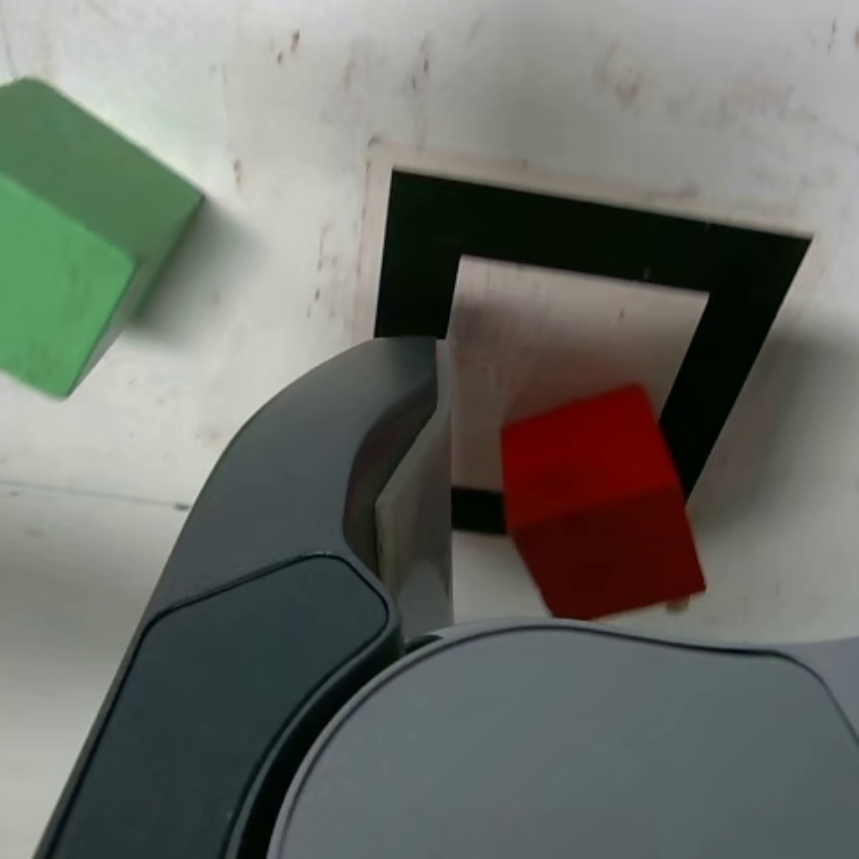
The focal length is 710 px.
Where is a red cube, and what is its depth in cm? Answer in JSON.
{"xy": [596, 504], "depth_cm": 16.2}
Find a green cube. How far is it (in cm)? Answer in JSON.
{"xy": [35, 224], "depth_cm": 12.4}
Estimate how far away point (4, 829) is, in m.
0.362
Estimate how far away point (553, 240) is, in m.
0.164
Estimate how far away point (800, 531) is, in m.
0.217
